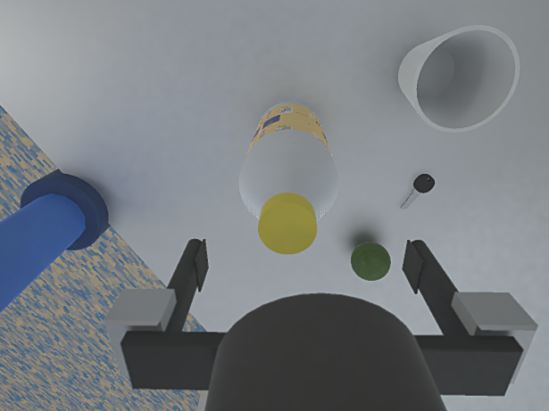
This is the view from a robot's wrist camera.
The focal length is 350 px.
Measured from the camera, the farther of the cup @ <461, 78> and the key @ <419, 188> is the key.
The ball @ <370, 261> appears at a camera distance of 36.3 cm.
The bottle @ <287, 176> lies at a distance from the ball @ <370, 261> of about 20.8 cm.
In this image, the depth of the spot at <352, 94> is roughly 32.9 cm.
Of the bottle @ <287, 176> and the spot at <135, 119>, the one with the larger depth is the spot at <135, 119>.
